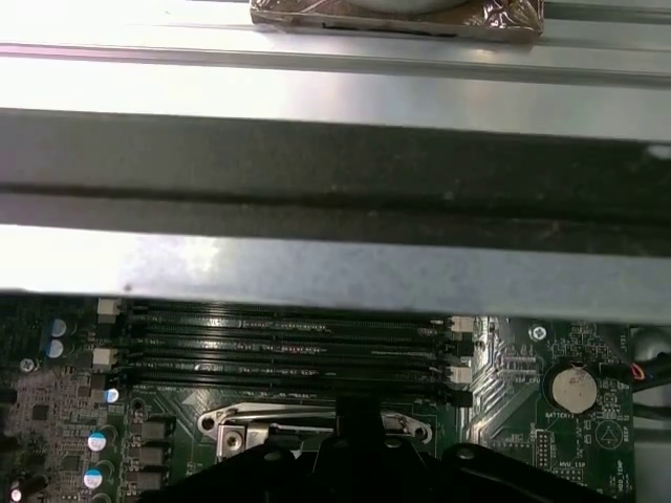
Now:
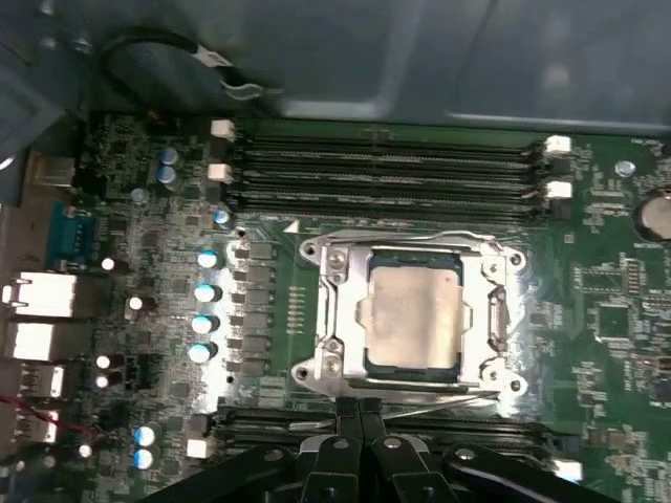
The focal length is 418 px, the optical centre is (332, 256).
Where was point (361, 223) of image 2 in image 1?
[262, 395]
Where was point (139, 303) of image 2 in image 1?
[19, 493]
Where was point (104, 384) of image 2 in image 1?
out of view
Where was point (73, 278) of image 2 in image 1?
out of view
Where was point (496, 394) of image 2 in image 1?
out of view
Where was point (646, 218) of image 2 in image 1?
[555, 391]
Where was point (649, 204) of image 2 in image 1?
[558, 376]
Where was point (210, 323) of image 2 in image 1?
out of view
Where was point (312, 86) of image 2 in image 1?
hidden
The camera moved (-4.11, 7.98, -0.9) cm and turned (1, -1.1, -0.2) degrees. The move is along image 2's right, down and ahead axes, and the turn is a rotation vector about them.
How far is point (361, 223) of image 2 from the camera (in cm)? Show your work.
Match in image 1: (262, 395)
Lens distortion: small
With the camera's turn undone = (262, 395) rotated by (-1, 1.1, 0.2) degrees = (269, 402)
Shift in y = 402 - 223 = 179 px
Pixels from centre = 402 - 256 = 146 px
Depth = (focal length · move down - pixels from centre · move ahead) / shift = (418 · 7.98 - 146 · (-0.9)) / 179 = (3335.64 - (-131.4)) / 179 = 3467.04 / 179 = 19.4 cm
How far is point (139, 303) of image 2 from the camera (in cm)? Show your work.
Match in image 1: (19, 493)
Lens distortion: small
With the camera's turn undone = (19, 493) rotated by (-1, 1.1, 0.2) degrees = (27, 498)
Shift in y = 498 - 303 = 195 px
Pixels from centre = 498 - 256 = 242 px
Depth = (focal length · move down - pixels from centre · move ahead) / shift = (418 · 7.98 - 242 · (-0.9)) / 195 = (3335.64 - (-217.8)) / 195 = 3553.44 / 195 = 18.2 cm
